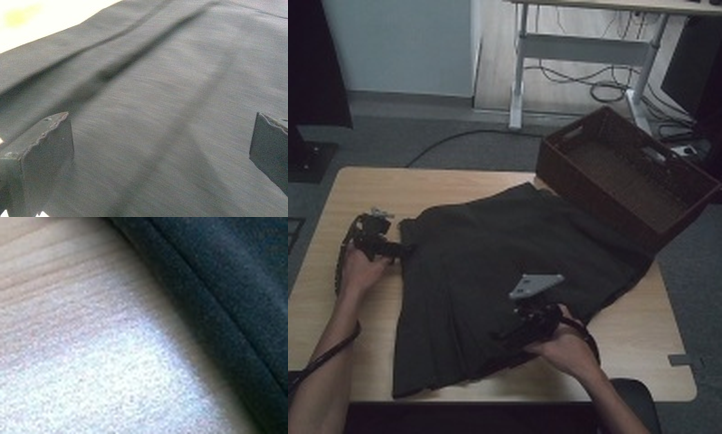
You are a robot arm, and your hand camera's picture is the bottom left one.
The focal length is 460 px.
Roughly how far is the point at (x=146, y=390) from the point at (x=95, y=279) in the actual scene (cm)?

About 2.9 centimetres apart.

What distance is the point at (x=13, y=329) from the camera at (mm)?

Somewhere near 100 millimetres.

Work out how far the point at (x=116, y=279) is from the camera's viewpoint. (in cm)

Its depth is about 10.7 centimetres.

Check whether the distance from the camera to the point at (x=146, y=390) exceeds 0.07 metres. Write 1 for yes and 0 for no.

1

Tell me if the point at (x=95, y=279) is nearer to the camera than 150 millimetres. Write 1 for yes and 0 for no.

1

